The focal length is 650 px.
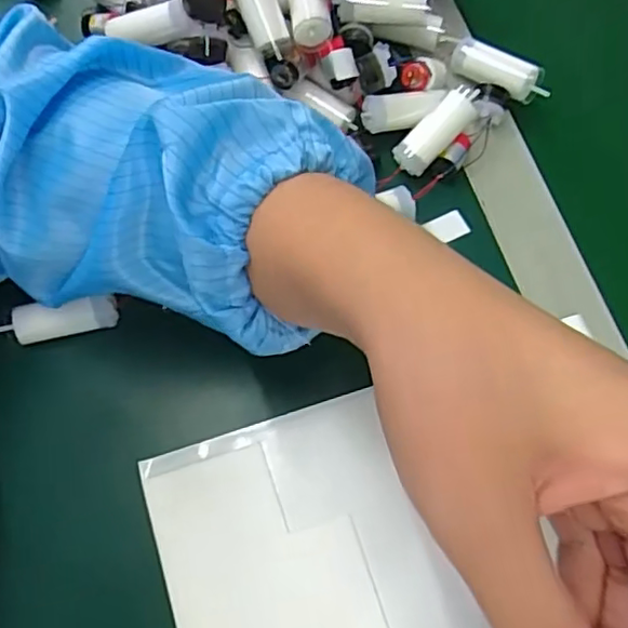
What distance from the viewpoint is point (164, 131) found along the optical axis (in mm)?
206

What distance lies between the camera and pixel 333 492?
1.028ft

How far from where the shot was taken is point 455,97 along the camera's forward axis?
351 mm

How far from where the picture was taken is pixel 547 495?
173mm

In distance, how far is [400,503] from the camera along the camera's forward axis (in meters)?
0.31

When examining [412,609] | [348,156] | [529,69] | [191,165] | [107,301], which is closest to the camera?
[191,165]

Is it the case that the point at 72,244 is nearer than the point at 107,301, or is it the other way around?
the point at 72,244

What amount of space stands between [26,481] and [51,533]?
3.0cm

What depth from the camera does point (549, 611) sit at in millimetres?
168

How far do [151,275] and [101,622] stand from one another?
0.656ft

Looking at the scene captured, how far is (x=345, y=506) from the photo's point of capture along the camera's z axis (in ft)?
1.02

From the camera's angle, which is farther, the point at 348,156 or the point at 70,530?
the point at 70,530

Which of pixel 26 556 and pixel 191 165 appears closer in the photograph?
pixel 191 165

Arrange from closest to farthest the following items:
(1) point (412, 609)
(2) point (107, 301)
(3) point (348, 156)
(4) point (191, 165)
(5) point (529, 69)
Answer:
1. (4) point (191, 165)
2. (3) point (348, 156)
3. (1) point (412, 609)
4. (2) point (107, 301)
5. (5) point (529, 69)

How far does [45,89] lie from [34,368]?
0.15 m

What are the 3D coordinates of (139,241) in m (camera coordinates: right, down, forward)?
(-0.066, -0.028, 0.248)

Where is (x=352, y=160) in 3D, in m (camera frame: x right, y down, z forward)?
(0.015, -0.059, 0.251)

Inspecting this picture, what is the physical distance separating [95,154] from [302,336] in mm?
105

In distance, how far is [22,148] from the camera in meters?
0.26

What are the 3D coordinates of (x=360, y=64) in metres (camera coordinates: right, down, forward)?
(0.026, -0.138, 0.356)

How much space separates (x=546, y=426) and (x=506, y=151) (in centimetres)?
24.9

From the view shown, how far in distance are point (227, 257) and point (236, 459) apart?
13.4 centimetres

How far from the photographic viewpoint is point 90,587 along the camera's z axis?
1.128ft
